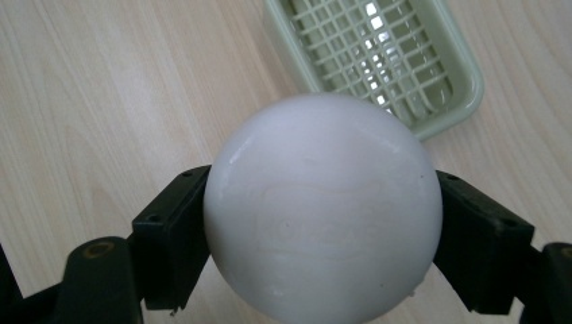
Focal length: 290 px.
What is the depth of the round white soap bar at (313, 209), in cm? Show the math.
Actual span ≈ 5.7 cm
Edge pixels: (204, 209), (440, 209)
Span in the image = 440 - 204 = 236 px
Distance from the camera = focal length × actual span / span in the image = 290 × 5.7 / 236 = 7.0 cm
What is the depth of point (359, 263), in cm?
6.6
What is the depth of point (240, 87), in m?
0.186
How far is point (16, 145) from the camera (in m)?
0.186
